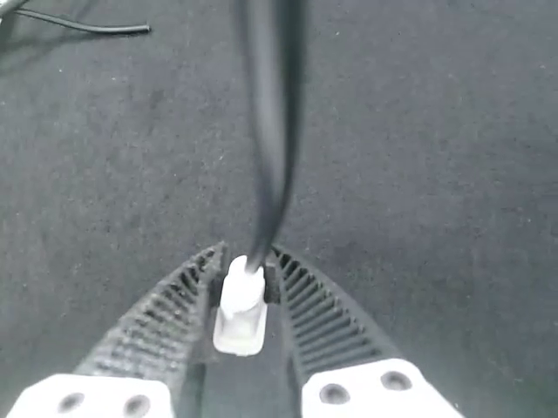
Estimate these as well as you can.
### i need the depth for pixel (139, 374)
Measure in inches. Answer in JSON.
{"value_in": 3.0}

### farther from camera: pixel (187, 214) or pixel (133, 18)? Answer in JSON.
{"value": "pixel (133, 18)"}

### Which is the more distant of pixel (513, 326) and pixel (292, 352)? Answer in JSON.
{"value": "pixel (513, 326)"}

